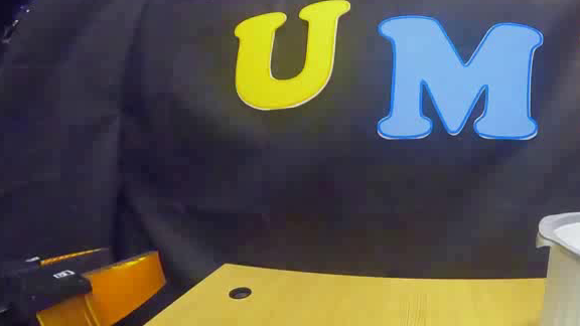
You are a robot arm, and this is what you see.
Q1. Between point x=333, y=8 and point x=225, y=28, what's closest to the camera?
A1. point x=333, y=8

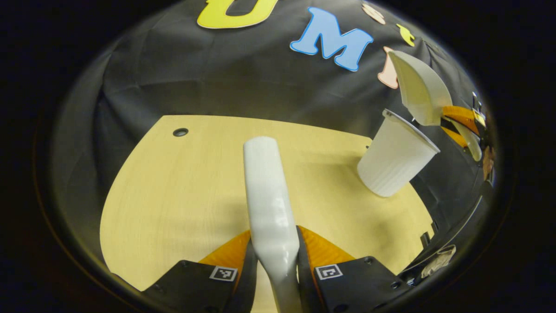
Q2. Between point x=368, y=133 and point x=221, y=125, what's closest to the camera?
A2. point x=221, y=125

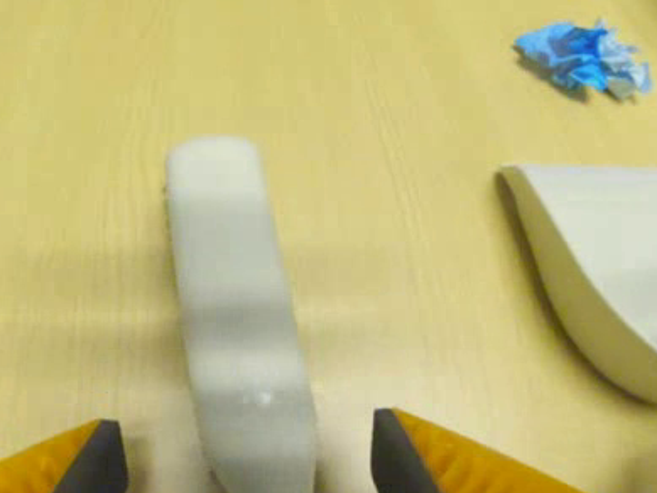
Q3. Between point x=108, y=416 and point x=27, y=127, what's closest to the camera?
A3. point x=108, y=416

